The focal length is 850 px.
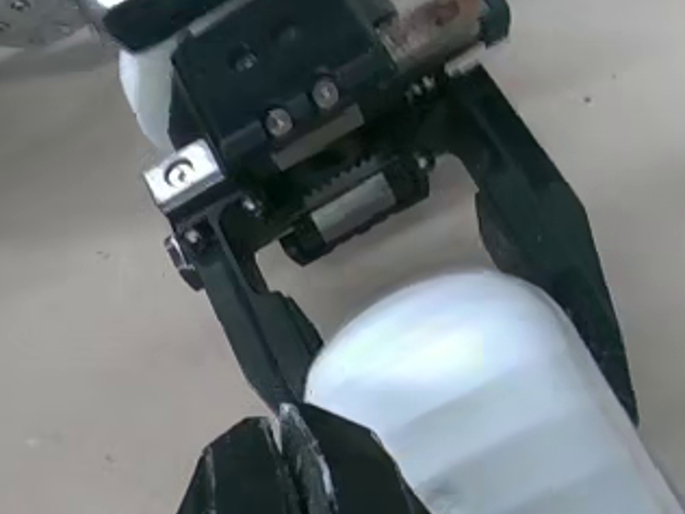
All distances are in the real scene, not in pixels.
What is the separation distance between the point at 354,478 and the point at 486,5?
0.362ft

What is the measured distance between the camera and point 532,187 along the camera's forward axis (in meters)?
0.160

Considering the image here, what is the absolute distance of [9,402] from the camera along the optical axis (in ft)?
0.781

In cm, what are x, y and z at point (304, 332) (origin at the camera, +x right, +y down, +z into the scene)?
(-0.7, 1.4, 15.8)

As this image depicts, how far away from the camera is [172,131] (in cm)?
17.1

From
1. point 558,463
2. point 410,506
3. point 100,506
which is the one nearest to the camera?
point 410,506

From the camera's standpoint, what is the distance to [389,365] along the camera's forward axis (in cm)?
12.2

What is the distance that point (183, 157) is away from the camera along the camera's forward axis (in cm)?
15.8

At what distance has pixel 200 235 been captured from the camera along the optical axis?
161mm

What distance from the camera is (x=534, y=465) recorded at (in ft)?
0.385

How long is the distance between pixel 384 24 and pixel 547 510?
9.1cm

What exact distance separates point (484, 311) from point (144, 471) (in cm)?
13.5

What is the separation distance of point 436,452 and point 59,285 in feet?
0.543

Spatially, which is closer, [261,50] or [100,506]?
[261,50]

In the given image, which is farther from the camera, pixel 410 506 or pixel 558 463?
pixel 558 463

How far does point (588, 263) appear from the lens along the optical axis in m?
0.158

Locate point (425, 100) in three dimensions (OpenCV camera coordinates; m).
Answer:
(0.015, -0.029, 0.172)

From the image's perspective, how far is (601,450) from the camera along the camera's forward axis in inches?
4.67

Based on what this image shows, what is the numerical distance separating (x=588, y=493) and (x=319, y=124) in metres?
0.076

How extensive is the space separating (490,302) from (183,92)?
7.1cm

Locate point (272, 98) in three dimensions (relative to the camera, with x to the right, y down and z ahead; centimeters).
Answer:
(-1.3, -2.7, 15.2)

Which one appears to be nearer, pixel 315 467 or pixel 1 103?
pixel 315 467

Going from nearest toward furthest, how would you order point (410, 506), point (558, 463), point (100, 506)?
point (410, 506), point (558, 463), point (100, 506)
